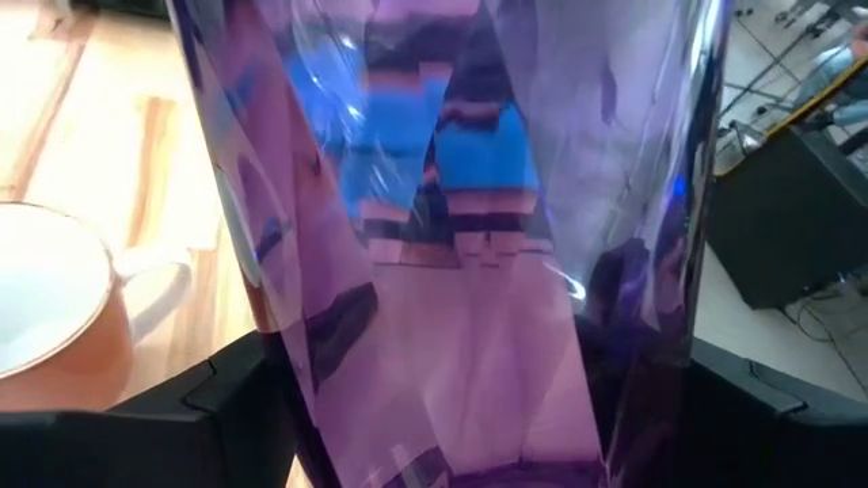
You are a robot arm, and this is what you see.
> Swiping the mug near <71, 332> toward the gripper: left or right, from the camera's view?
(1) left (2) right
(2) right
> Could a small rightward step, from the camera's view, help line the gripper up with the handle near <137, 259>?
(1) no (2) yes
(1) no
